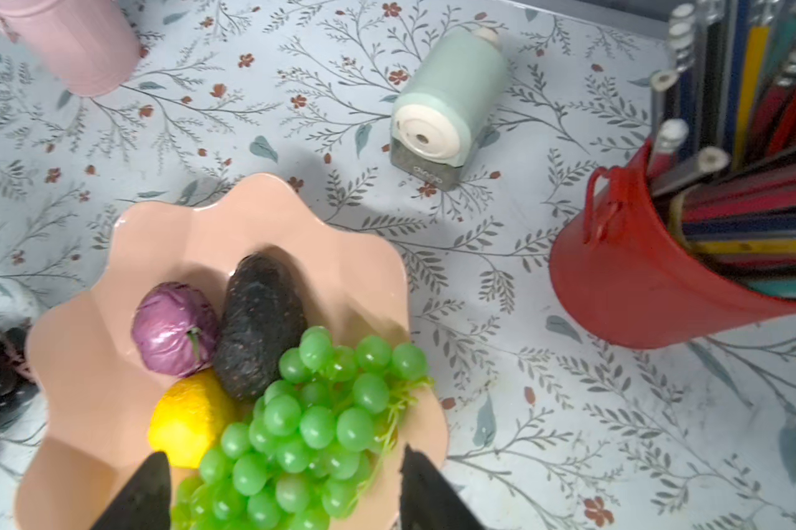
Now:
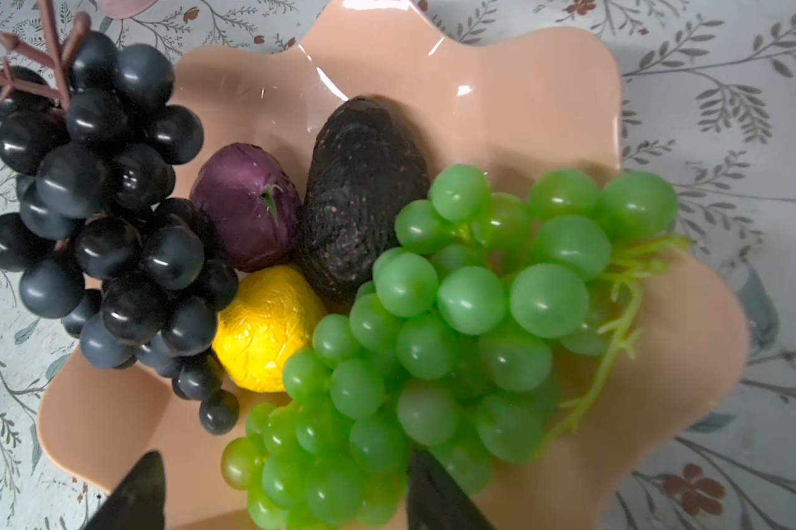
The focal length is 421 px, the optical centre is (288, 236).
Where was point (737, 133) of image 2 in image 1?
[497, 304]
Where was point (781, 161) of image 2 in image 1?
[515, 327]
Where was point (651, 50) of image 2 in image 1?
[461, 234]
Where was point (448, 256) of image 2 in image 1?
[308, 392]
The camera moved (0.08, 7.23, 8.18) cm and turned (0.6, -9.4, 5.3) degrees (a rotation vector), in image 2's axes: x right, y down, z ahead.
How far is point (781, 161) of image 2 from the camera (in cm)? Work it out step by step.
Match in image 1: (515, 327)
Lens distortion: small
With the camera's turn undone = (515, 327) rotated by (-0.6, 9.4, -5.3) degrees = (623, 315)
Shift in x = 623 - 781 = -158 px
Pixels from centre = 623 - 288 = 335 px
Depth = (focal length · move right - pixels from centre · move ahead) / shift = (421 · 0.08 - 335 · 8.18) / (-158) = (33.68 - 2740.3) / (-158) = -2706.62 / (-158) = 17.1 cm
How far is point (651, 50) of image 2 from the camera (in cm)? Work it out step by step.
Match in image 1: (461, 234)
Lens distortion: small, but non-square pixels can throw off triangulation
Estimated depth ≈ 20.4 cm
